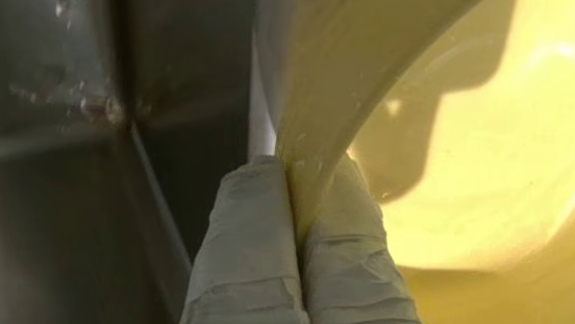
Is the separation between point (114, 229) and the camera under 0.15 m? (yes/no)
no
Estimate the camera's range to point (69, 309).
Depth: 323 mm.
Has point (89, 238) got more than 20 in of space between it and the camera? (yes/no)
no
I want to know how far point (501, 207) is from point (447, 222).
roughly 18 mm
